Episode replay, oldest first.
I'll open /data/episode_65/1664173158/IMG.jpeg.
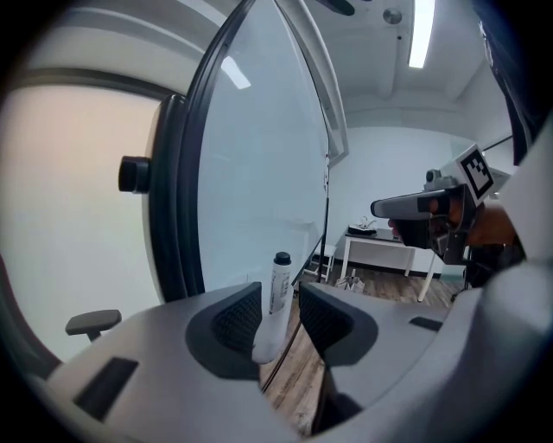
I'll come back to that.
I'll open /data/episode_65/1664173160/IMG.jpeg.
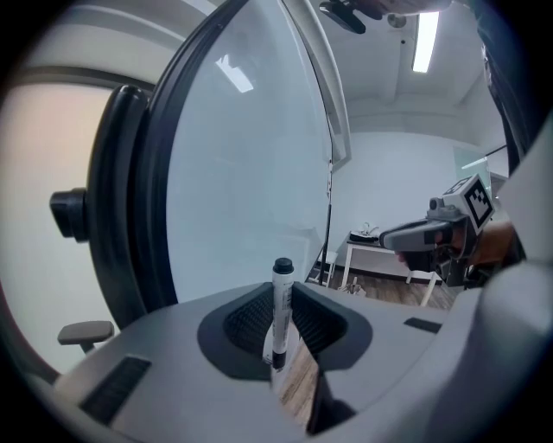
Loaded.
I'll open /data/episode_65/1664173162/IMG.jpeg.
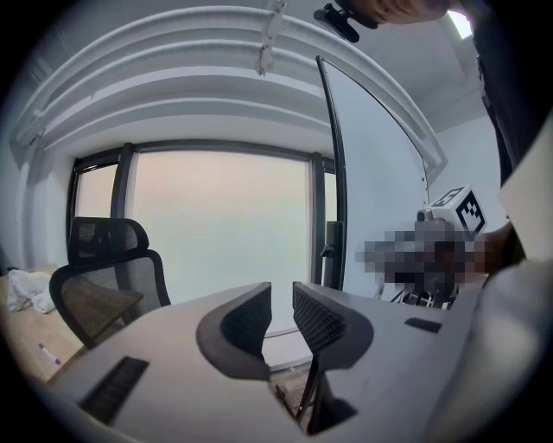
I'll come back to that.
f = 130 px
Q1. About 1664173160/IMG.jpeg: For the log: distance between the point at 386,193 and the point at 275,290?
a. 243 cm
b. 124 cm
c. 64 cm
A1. a. 243 cm

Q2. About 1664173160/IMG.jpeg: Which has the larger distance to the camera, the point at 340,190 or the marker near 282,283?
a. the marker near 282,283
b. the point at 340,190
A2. b. the point at 340,190

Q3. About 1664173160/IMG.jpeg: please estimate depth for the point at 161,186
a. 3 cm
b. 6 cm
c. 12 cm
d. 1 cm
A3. b. 6 cm

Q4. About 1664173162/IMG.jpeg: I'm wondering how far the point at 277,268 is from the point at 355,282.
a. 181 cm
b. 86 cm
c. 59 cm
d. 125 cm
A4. b. 86 cm

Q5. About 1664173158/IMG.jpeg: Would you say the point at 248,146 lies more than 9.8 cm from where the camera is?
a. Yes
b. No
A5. a. Yes

